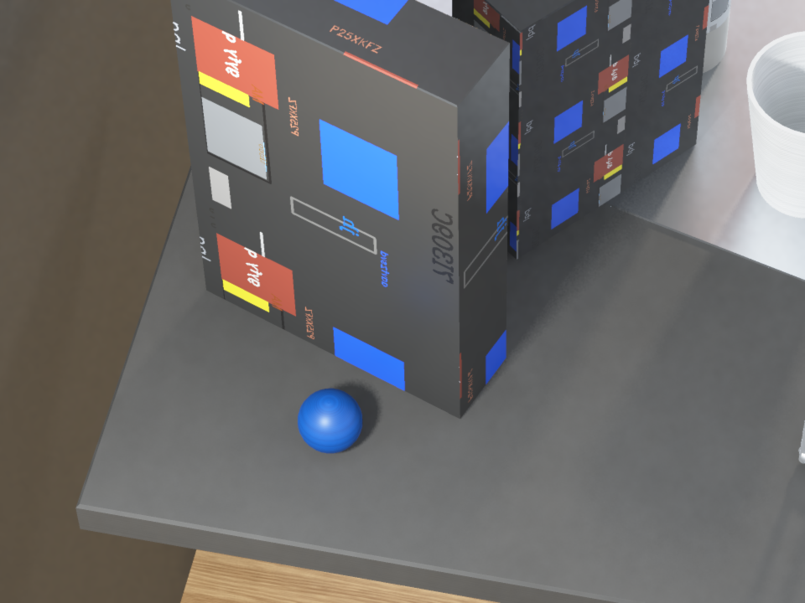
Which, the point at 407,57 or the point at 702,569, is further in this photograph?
the point at 702,569

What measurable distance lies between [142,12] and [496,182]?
0.59 metres

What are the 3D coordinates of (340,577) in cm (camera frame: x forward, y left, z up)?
(270.4, 5.7, -25.4)

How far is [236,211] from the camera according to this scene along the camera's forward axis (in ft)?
5.89

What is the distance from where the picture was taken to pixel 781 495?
1786 millimetres

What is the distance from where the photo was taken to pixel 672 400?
6.001 ft

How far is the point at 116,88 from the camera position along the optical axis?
2.16 metres

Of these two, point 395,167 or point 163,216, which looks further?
point 163,216

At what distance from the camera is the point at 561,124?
181.9 cm

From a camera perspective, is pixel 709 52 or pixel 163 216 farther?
pixel 163 216

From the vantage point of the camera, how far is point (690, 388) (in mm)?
1834

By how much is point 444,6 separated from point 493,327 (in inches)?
12.44

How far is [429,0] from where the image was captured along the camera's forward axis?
203.1 centimetres

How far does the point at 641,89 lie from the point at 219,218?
0.916 ft

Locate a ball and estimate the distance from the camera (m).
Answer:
[329, 420], 1.781 m

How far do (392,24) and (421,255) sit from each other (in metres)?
0.16

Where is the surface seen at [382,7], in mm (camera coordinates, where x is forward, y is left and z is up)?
(1629, 11, 163)

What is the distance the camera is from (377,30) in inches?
63.74
